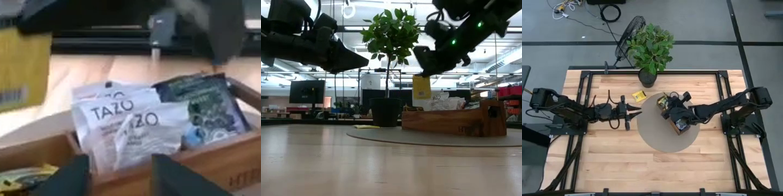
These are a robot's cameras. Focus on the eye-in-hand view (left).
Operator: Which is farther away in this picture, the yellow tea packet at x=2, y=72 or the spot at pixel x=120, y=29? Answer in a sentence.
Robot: Between the yellow tea packet at x=2, y=72 and the spot at pixel x=120, y=29, the one lying at greater depth is the spot at pixel x=120, y=29.
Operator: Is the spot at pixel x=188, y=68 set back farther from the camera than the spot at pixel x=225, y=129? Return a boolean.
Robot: true
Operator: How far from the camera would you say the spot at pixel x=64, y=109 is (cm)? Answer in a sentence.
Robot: In this image, the depth of the spot at pixel x=64, y=109 is roughly 47.3 centimetres.
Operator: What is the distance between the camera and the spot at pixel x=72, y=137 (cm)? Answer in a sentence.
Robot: Along the camera's viewing axis, the spot at pixel x=72, y=137 is 32.3 centimetres out.
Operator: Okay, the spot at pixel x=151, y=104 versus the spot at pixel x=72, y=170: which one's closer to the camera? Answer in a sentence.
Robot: Of the spot at pixel x=151, y=104 and the spot at pixel x=72, y=170, the lower depth value goes to the spot at pixel x=72, y=170.
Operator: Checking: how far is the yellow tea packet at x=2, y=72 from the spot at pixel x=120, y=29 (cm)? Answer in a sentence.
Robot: distance from the yellow tea packet at x=2, y=72 to the spot at pixel x=120, y=29 is roughly 43.2 centimetres
